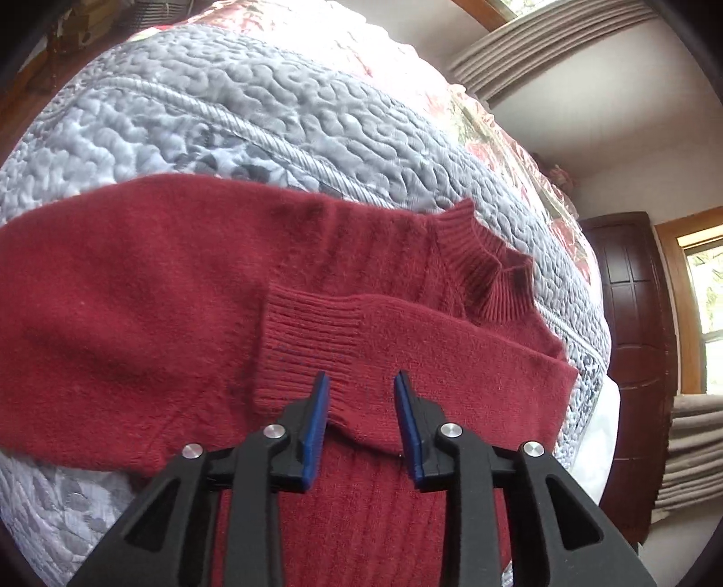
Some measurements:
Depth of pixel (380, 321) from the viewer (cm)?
approximately 19.3 cm
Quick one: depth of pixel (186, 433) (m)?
approximately 0.110 m
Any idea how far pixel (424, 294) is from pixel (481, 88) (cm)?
approximately 154.4 cm
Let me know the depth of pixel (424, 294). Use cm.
approximately 22.3 cm
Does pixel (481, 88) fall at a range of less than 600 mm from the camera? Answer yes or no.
no
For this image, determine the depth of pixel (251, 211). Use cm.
approximately 15.9 cm
